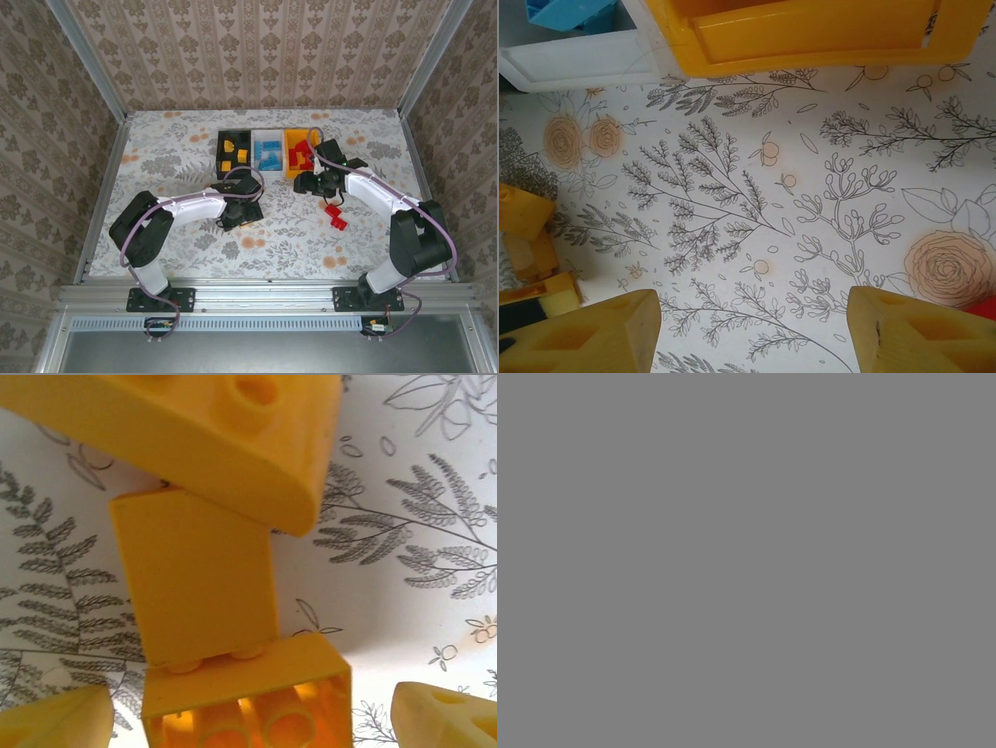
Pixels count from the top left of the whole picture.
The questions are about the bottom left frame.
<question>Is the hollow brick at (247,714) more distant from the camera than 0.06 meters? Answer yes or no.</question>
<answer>Yes.</answer>
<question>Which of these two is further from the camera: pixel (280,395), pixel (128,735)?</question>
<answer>Pixel (128,735).</answer>
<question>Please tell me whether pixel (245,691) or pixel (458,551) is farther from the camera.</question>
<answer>Pixel (458,551).</answer>
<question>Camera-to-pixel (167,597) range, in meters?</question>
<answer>0.073 meters.</answer>
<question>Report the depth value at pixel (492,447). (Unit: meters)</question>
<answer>0.098 meters.</answer>
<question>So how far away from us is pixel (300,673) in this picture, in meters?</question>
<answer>0.078 meters.</answer>
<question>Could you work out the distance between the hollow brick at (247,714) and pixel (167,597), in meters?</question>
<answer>0.037 meters.</answer>
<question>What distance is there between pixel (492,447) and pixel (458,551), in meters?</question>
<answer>0.030 meters.</answer>
